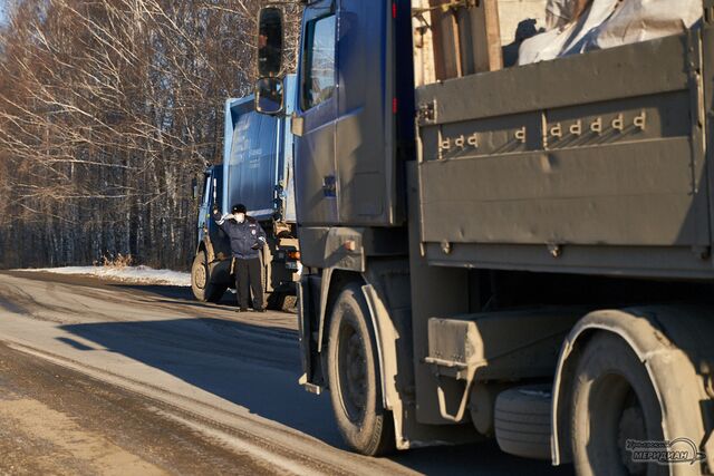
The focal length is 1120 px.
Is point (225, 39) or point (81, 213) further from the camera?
point (81, 213)

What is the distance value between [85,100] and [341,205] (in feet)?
112

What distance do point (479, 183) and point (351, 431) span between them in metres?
2.38

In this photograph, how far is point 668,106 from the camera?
13.6 feet

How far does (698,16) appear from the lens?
4207 millimetres

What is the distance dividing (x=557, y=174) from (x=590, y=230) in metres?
0.34

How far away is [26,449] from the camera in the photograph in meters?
7.33

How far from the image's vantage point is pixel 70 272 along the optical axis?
37688mm

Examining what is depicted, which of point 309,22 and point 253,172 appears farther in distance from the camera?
point 253,172

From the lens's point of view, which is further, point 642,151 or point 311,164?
point 311,164

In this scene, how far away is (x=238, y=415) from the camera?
8.59 metres

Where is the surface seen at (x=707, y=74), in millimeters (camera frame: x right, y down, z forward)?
(1235, -577, 3953)

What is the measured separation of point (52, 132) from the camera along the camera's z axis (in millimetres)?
40344

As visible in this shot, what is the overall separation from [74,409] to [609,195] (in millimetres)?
5639

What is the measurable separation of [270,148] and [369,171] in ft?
42.3

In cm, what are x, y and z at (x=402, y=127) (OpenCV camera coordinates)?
(26, -63, 642)

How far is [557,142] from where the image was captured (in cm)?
476

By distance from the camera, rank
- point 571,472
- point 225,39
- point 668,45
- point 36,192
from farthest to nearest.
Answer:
1. point 36,192
2. point 225,39
3. point 571,472
4. point 668,45

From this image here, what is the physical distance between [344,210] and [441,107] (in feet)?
5.37

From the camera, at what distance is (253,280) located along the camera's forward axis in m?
18.8

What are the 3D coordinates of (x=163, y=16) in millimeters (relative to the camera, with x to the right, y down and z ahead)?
(-6115, -7013, 35469)

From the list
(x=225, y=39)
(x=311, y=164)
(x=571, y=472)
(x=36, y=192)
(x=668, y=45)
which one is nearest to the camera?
(x=668, y=45)

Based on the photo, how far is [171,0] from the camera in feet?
119
